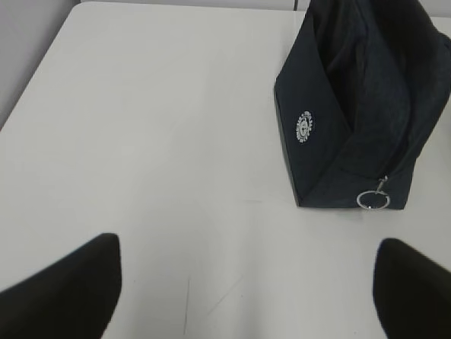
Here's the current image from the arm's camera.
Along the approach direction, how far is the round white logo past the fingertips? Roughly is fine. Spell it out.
Thirty centimetres.
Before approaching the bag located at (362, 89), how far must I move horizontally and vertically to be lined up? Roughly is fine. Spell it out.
Nine centimetres to the right, two centimetres up.
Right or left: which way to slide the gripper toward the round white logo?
Right.
